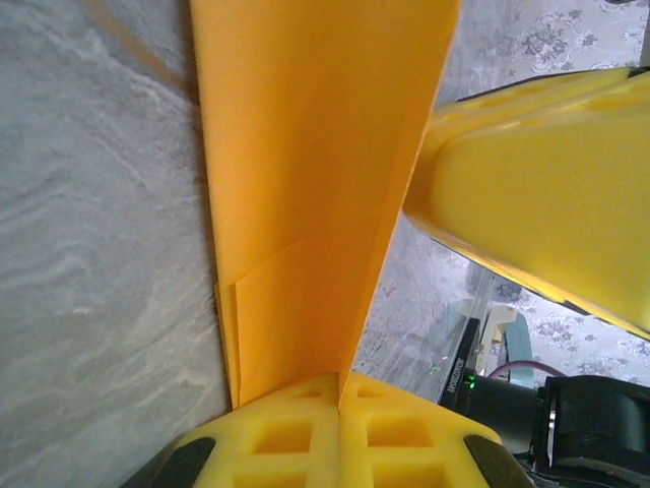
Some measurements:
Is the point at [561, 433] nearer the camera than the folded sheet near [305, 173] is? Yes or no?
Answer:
no
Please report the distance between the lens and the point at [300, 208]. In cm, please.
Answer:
7.6cm
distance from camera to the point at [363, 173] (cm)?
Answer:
7.2cm
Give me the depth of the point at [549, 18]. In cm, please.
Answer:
46.7cm
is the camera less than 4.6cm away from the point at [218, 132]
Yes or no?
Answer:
no
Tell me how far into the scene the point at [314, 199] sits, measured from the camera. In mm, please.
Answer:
76mm
